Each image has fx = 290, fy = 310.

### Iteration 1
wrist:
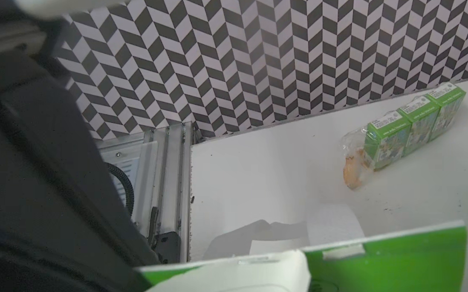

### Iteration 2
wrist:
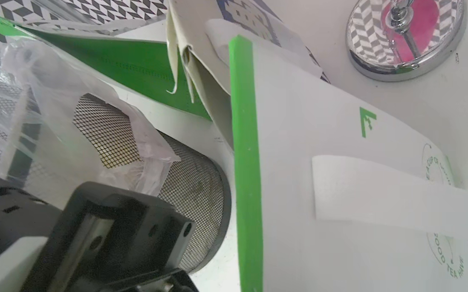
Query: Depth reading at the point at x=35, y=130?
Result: 9.1 inches
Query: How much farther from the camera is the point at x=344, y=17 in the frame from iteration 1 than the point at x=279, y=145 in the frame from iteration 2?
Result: 13.1 inches
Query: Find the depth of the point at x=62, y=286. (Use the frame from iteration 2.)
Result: 4.3 inches
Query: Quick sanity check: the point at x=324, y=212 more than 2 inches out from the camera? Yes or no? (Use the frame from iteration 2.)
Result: yes
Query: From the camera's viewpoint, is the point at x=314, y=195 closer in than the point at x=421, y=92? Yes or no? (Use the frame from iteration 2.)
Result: yes
